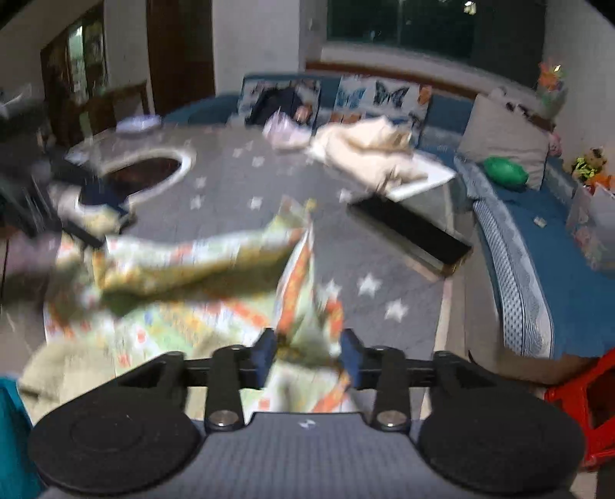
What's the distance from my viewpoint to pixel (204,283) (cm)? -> The camera is 25.7 centimeters from pixel (204,283).
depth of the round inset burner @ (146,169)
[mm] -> Somewhere near 511 millimeters.
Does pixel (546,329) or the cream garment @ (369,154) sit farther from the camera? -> pixel (546,329)
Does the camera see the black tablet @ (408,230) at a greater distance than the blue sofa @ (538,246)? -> no
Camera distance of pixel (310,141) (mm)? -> Depth: 558 millimeters.
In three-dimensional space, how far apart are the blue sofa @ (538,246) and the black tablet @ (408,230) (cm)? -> Straight line: 91.4 centimeters.
